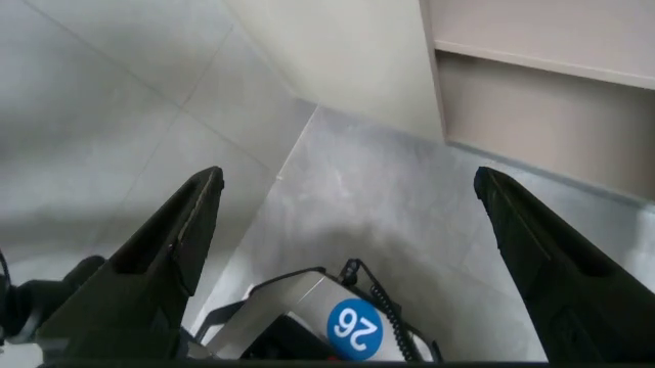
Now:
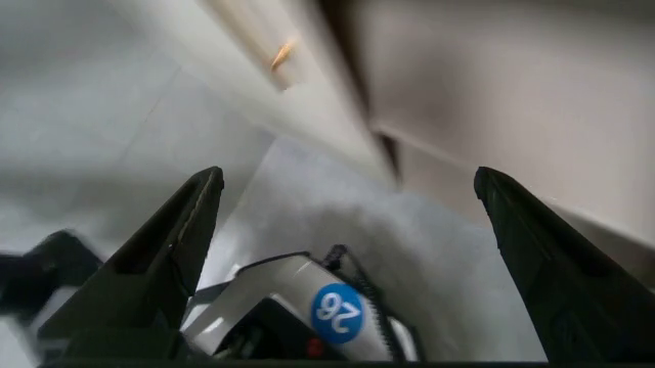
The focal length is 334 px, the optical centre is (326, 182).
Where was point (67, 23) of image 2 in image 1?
out of view
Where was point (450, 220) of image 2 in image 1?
hidden
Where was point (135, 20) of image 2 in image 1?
out of view
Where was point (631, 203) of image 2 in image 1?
out of view
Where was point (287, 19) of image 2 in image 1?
out of view
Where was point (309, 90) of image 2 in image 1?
out of view
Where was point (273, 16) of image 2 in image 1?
out of view
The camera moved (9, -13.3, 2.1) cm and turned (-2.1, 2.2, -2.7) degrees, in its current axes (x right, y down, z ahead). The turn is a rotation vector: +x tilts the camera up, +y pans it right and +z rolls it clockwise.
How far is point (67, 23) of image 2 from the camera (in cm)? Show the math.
Same point in image 1: out of view, so can't triangulate
Estimated depth ≈ 48.7 cm
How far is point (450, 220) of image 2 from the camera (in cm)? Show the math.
Same point in image 1: hidden, so can't triangulate
Estimated depth ≈ 75.8 cm
